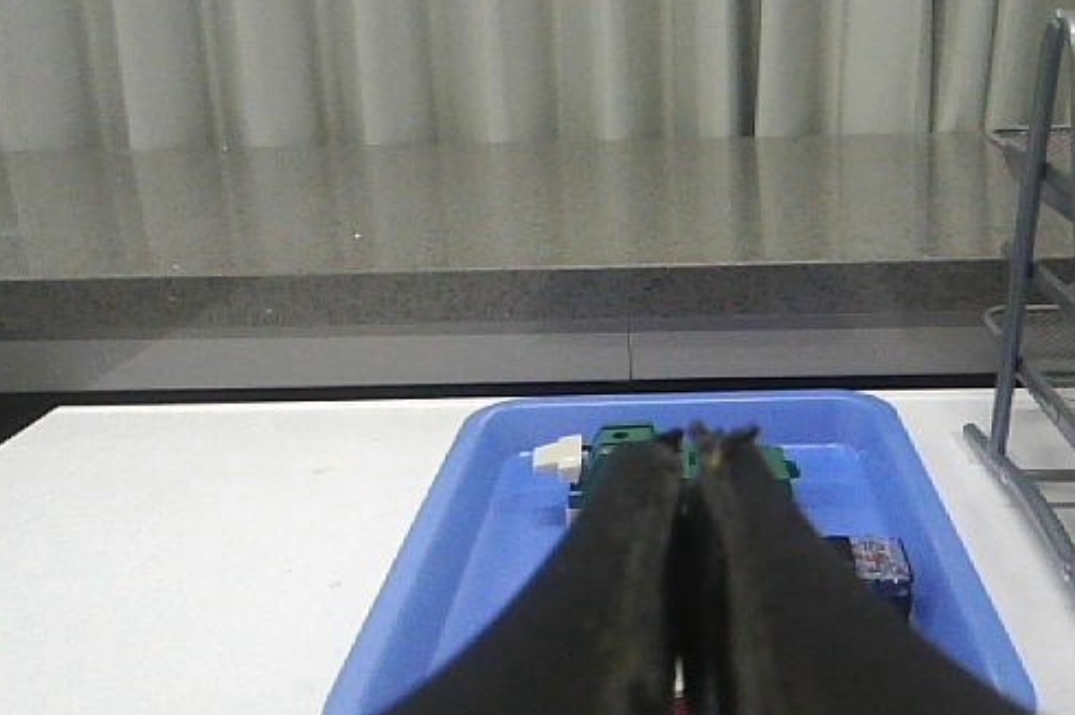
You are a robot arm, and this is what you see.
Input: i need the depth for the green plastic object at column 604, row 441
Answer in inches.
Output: 23.2
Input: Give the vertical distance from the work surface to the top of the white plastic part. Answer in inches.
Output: 1.7
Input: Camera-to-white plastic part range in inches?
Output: 22.8
